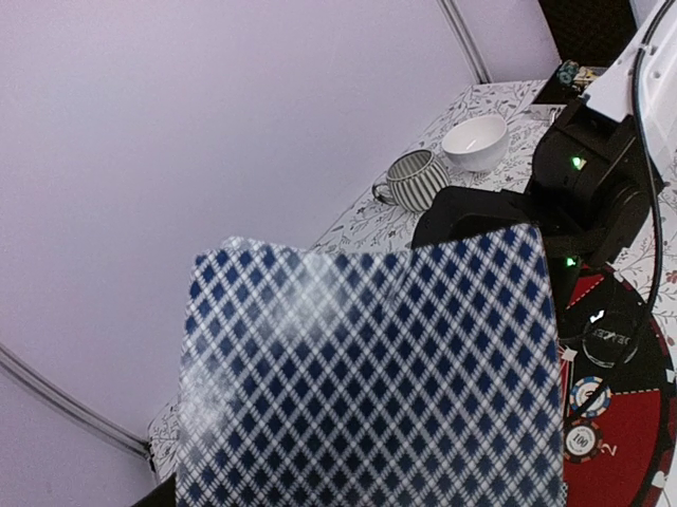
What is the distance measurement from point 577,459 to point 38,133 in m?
0.77

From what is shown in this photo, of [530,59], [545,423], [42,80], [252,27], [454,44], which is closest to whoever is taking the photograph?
[545,423]

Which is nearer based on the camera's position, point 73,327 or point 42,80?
point 42,80

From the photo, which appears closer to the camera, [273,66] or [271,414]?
[271,414]

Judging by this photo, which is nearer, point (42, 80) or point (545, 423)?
point (545, 423)

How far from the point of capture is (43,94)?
0.39 meters

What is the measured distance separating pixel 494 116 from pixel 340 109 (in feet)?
0.97

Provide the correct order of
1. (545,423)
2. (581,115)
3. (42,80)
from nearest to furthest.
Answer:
(545,423), (581,115), (42,80)

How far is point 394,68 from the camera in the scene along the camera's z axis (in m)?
0.72

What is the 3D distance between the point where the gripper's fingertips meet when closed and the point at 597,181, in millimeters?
182

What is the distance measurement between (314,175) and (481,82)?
572 millimetres

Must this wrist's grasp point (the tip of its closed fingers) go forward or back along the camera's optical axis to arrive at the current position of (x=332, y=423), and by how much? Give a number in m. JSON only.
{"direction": "back", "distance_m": 0.042}

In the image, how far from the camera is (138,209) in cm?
51.7

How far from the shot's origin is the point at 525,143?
55.8 cm

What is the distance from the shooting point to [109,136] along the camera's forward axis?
46.7cm

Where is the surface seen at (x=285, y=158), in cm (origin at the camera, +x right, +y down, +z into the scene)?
(-9.1, -16.3, 63.7)

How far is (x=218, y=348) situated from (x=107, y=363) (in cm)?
63.1

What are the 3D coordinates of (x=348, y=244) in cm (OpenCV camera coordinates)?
(2.3, -0.7, 64.0)

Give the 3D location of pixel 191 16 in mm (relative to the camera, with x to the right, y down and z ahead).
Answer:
(-240, -389, 485)

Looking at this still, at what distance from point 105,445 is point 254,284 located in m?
0.69

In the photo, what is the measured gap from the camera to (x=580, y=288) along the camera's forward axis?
1.080 feet

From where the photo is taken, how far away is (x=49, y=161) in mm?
420

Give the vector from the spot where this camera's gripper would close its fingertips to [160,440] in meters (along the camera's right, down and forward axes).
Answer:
(-0.314, 0.293, 0.438)

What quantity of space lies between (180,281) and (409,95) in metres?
0.62

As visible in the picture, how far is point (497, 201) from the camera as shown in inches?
7.90

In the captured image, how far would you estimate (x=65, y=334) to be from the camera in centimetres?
47.7

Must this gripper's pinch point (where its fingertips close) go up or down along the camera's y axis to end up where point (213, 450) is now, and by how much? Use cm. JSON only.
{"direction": "up", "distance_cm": 1.8}
